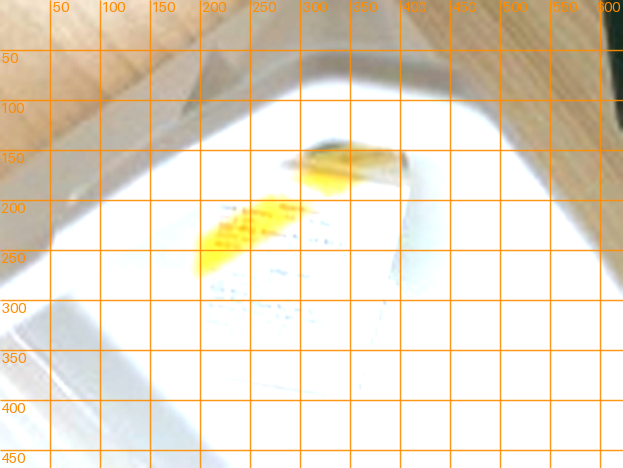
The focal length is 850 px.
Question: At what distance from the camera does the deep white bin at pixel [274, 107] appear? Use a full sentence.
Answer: The camera's distance to the deep white bin at pixel [274, 107] comes out to 9.6 cm.

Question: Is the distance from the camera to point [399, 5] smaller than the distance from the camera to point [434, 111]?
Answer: No

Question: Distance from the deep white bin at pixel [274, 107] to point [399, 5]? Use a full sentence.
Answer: Taking depth into account, point [399, 5] and the deep white bin at pixel [274, 107] are 12.9 cm apart.

